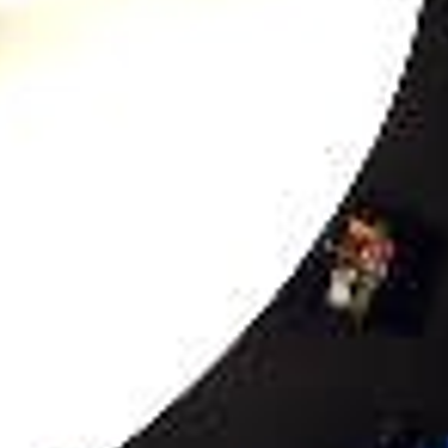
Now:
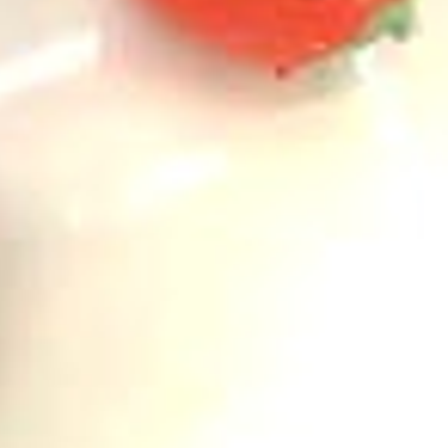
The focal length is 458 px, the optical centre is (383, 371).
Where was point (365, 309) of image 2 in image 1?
[207, 73]
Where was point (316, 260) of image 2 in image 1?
[178, 33]
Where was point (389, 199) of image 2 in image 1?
[242, 9]
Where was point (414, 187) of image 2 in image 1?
[264, 6]
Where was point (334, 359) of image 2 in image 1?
[176, 99]
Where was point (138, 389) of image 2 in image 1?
[40, 84]
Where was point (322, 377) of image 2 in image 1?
[164, 108]
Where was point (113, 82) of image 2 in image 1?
out of view
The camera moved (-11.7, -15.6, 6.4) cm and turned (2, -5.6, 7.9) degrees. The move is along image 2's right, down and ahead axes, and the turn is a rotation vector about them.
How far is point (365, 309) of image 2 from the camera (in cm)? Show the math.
In image 1: (207, 73)
Lens distortion: too large to triangulate
Estimated depth ≈ 24.0 cm
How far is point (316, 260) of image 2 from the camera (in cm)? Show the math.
In image 1: (178, 33)
Lens distortion: too large to triangulate
Estimated depth ≈ 22.1 cm
